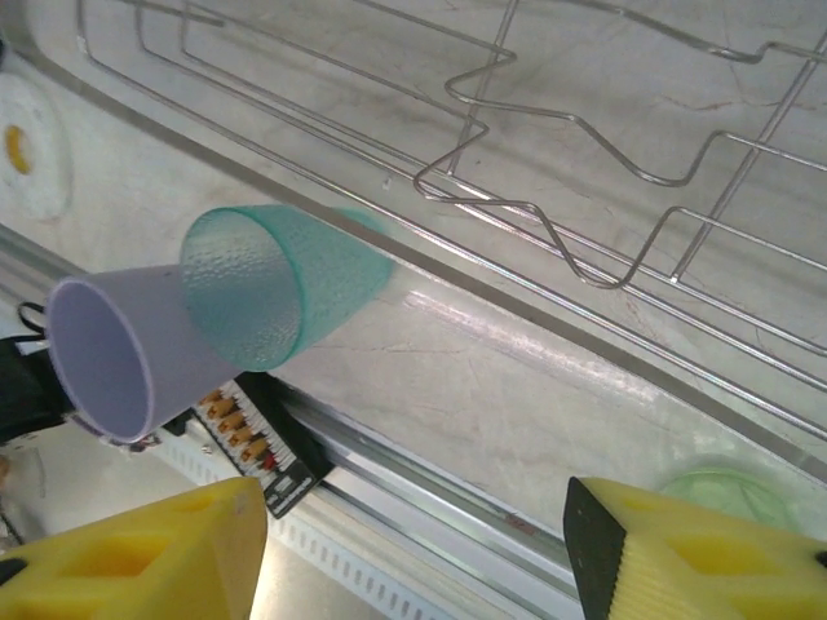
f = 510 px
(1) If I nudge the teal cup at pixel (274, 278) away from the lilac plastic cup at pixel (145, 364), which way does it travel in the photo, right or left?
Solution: Right
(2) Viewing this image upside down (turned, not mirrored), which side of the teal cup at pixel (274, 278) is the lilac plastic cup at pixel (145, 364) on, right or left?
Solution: Right
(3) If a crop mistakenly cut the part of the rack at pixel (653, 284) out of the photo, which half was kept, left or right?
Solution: Left
